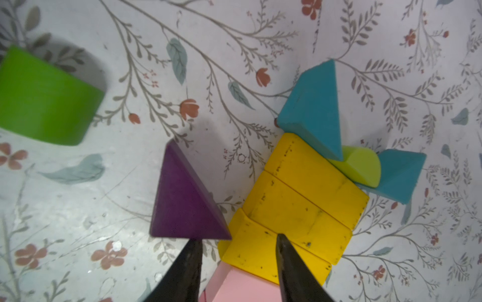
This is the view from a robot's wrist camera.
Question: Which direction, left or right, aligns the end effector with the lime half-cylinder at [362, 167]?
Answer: right

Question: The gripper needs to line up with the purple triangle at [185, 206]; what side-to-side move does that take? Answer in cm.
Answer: left: 3.0 cm

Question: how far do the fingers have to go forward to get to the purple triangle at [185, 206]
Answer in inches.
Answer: approx. 0.2 in

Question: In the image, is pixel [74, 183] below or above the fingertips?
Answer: above

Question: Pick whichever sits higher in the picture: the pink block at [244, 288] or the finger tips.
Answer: the finger tips

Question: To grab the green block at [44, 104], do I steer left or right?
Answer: left

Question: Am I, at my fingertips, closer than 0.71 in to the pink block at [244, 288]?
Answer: nope

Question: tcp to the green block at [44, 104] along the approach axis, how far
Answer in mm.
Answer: approx. 9 mm

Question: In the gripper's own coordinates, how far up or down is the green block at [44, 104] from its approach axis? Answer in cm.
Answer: up: 7.1 cm

